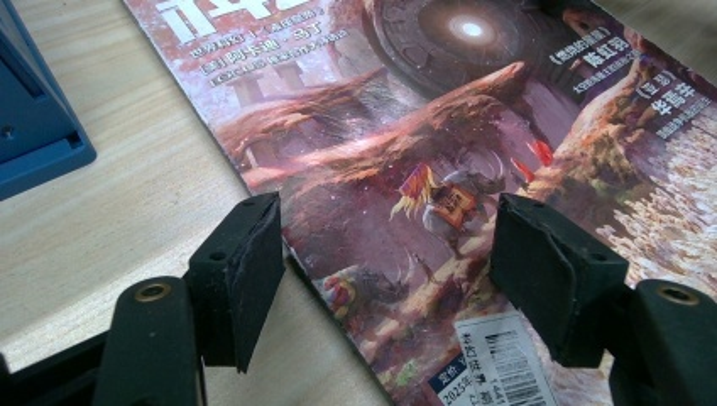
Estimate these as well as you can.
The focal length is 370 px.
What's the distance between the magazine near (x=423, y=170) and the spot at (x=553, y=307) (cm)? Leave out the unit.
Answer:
6.6
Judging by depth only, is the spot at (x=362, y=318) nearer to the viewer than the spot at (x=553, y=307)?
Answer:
no
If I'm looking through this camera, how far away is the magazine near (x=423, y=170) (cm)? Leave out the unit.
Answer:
12.8
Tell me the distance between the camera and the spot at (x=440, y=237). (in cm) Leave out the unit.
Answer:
11.6
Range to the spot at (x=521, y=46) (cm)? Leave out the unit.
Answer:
16.2
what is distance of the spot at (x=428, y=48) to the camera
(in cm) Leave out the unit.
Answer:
15.6
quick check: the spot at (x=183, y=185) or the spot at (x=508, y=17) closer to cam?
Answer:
spot at (x=183, y=185)
